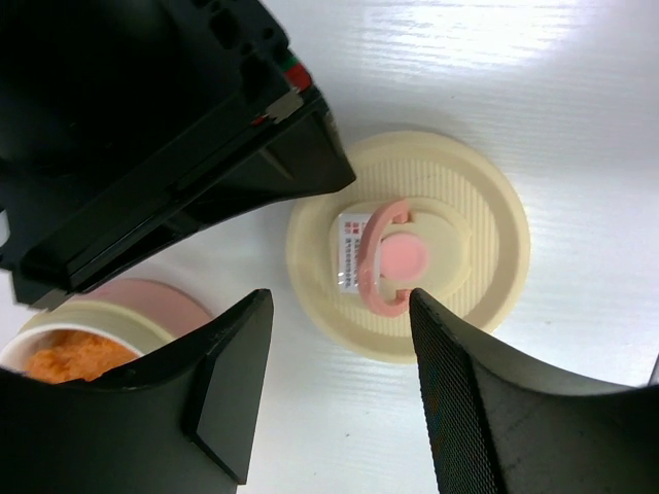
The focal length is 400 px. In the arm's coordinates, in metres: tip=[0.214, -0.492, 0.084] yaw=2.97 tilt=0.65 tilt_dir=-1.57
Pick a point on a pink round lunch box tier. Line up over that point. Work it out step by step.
Pink round lunch box tier: at (163, 304)
Spot straight below the gripper: (351, 264)
Gap right in the picture ≈ -0.098 m
Gap up in the picture ≈ -0.022 m
Picture right, in the arm's axes = (cos(yaw), sin(yaw)) = (cos(2.97), sin(2.97)) = (-0.985, 0.171)
Picture up, in the arm's axes = (-sin(yaw), cos(yaw)) = (-0.171, -0.985)
Move = gap right × picture right + gap up × picture up = -0.098 × (-0.985, 0.171) + (-0.022) × (-0.171, -0.985) = (0.100, 0.005) m
New position = tip + move = (0.214, -0.492) + (0.100, 0.005) = (0.314, -0.487) m
Distance to move = √(0.100² + 0.005²) = 0.100 m
Lined up already (within 0.02 m)? 0.100 ≥ 0.02, so no
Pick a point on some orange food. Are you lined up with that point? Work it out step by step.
Orange food: at (78, 355)
Spot straight below the gripper: (351, 264)
Gap right in the picture ≈ -0.134 m
Gap up in the picture ≈ -0.045 m
Picture right, in the arm's axes = (cos(yaw), sin(yaw)) = (cos(2.97), sin(2.97)) = (-0.985, 0.171)
Picture up, in the arm's axes = (-sin(yaw), cos(yaw)) = (-0.171, -0.985)
Move = gap right × picture right + gap up × picture up = -0.134 × (-0.985, 0.171) + (-0.045) × (-0.171, -0.985) = (0.140, 0.021) m
New position = tip + move = (0.214, -0.492) + (0.140, 0.021) = (0.354, -0.471) m
Distance to move = √(0.140² + 0.021²) = 0.142 m
Lined up (within 0.02 m)? 0.142 ≥ 0.02, so no
